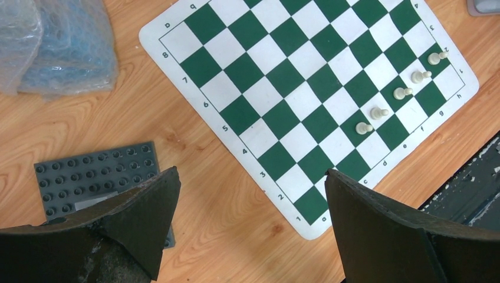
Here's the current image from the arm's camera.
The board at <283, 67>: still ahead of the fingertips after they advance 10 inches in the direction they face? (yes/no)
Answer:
no
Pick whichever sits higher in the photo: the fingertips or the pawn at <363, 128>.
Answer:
the pawn at <363, 128>
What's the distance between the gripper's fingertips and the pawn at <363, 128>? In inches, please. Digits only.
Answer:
9.2
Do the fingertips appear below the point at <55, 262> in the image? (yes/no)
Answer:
no
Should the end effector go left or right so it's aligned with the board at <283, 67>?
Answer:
right
